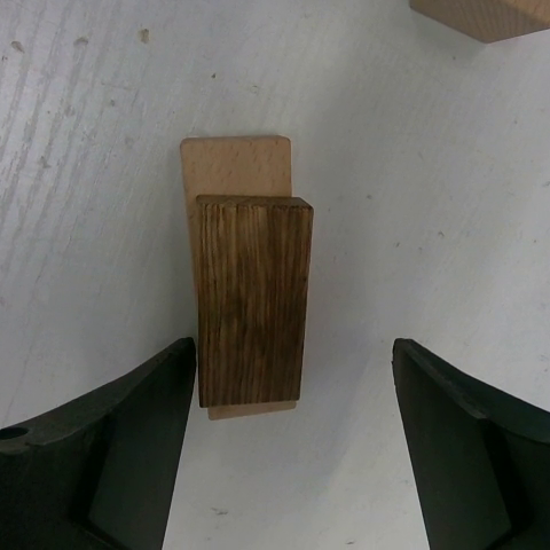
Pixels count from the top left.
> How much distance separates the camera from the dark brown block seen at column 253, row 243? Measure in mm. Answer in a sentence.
Along the camera's viewing axis, the dark brown block seen at column 253, row 243 is 118 mm out.
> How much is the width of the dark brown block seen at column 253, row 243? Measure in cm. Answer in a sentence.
For the dark brown block seen at column 253, row 243, the width is 2.9 cm.
